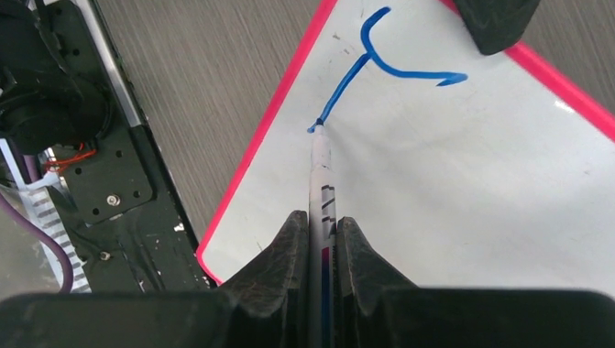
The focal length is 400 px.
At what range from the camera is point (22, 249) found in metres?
0.380

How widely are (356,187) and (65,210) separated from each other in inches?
11.89

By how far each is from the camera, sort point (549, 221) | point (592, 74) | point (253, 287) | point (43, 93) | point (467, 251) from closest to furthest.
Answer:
point (253, 287) < point (549, 221) < point (467, 251) < point (43, 93) < point (592, 74)

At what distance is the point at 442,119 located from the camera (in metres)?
0.161

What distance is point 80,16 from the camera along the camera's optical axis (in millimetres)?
377

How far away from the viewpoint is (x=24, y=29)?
0.851ft

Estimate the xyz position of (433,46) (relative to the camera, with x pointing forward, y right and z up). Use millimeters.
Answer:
(146, 47, 48)

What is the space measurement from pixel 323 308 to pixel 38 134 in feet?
0.859

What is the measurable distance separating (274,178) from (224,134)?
0.525ft

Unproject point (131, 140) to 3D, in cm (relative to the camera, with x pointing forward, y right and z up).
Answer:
(37.2, -16.0, 3.0)

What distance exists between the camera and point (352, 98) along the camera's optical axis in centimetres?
17.7

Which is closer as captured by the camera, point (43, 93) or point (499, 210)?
point (499, 210)

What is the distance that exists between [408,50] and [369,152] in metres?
0.054

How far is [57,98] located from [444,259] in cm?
26.1

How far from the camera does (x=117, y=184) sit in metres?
0.373

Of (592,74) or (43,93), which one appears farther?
(592,74)

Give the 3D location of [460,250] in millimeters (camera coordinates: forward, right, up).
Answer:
(198, 78, -39)

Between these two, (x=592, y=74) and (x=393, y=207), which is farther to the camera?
(x=592, y=74)

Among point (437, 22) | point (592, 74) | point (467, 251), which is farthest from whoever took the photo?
point (592, 74)

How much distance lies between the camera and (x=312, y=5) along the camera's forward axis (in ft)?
1.229

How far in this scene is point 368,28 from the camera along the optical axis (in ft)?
0.508

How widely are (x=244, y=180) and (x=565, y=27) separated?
345 millimetres

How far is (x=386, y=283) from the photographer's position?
3.26 inches
